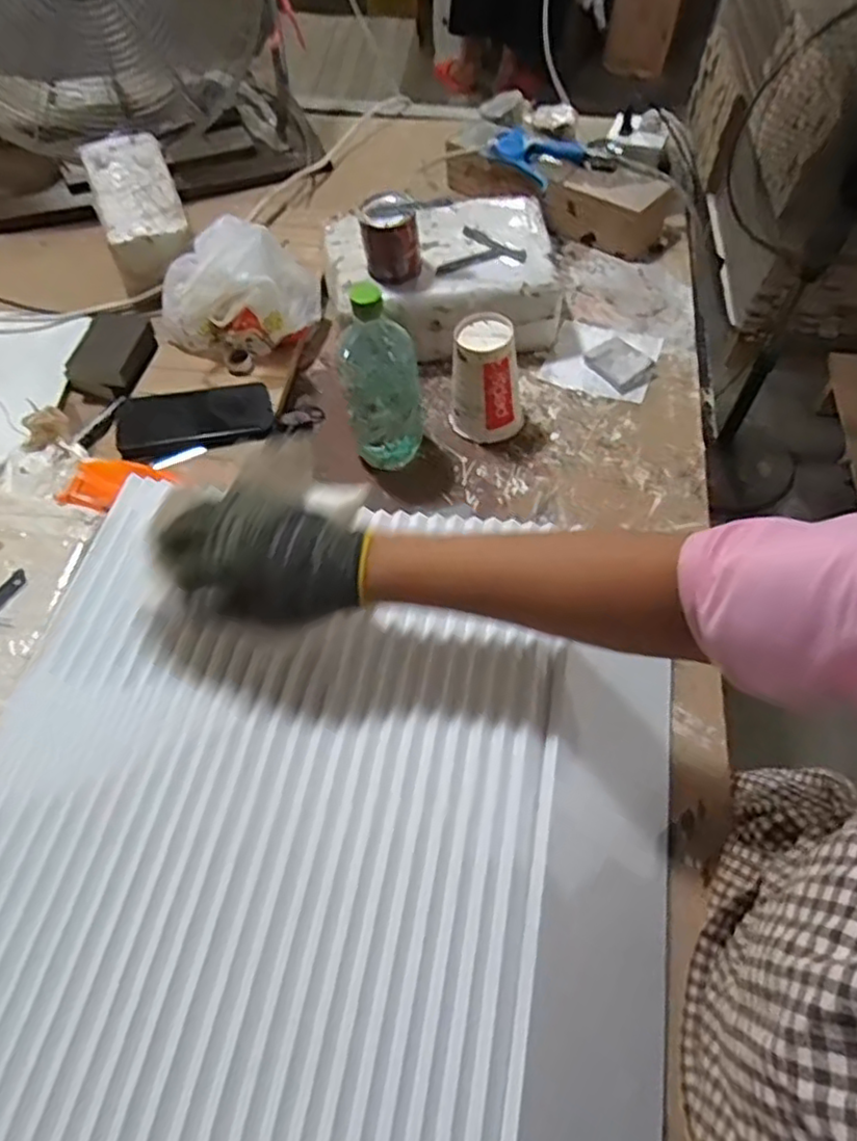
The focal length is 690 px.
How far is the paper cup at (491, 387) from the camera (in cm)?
76.5
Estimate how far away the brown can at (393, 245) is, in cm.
78.4
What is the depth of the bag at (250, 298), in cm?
84.4
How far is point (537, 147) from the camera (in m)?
0.935
